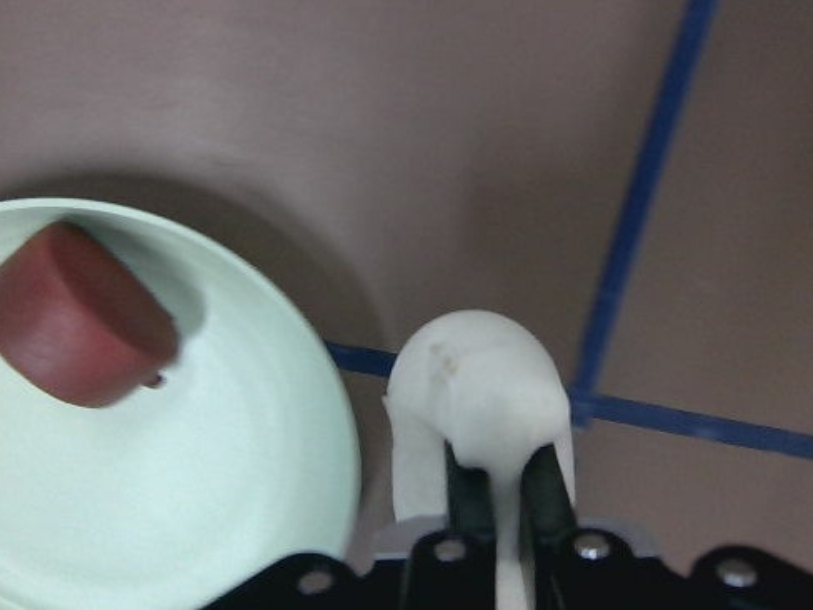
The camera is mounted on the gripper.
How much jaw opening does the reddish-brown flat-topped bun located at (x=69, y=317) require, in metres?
0.058 metres.

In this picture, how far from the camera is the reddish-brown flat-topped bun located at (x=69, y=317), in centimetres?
24.1 centimetres.

